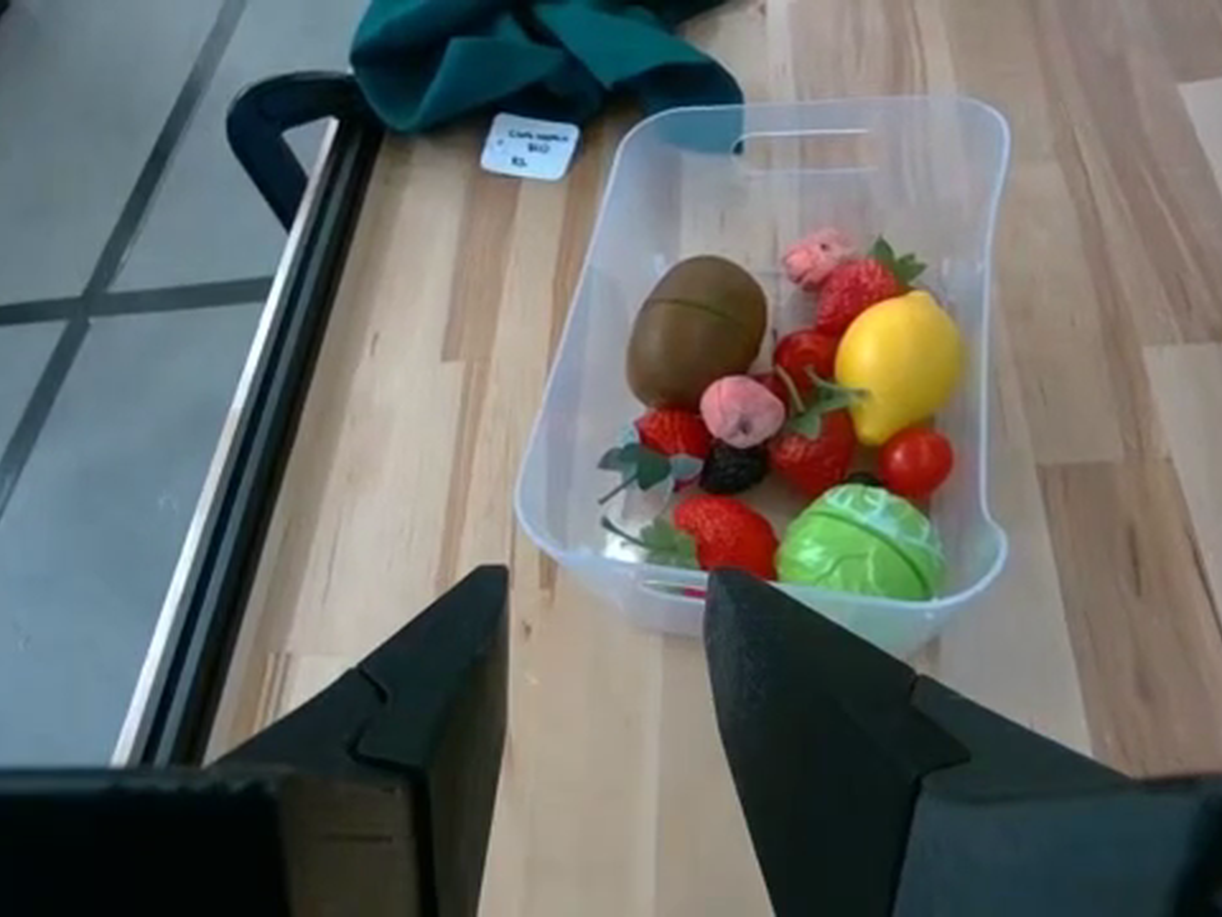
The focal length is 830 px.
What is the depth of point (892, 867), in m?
0.063
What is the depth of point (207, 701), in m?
0.335
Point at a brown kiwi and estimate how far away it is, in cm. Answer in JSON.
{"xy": [696, 324], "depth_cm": 30.9}
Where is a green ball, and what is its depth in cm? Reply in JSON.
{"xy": [864, 541], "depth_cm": 24.1}
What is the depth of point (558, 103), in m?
0.455
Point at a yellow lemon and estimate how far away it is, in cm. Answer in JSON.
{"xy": [897, 362], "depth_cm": 28.2}
